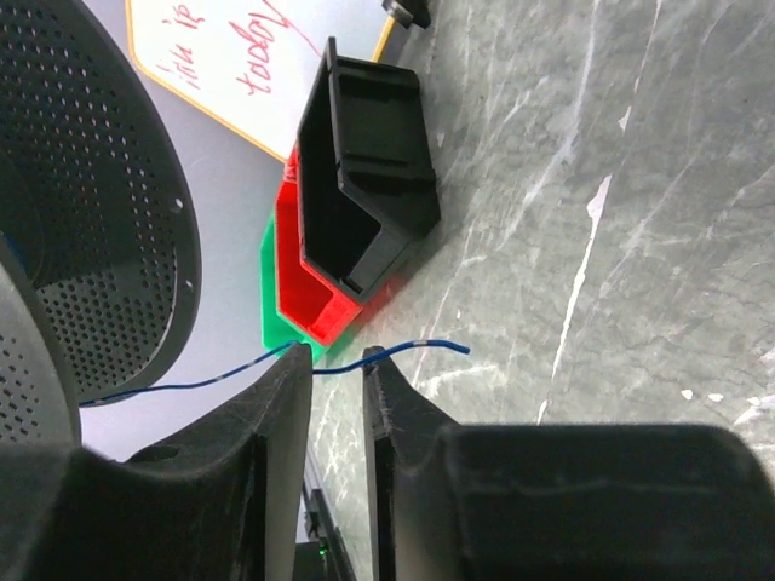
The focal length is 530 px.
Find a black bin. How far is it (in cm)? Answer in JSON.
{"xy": [368, 194], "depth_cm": 36.1}
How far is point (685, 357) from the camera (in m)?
0.194
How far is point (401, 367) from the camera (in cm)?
44.6
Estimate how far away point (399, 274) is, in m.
0.459
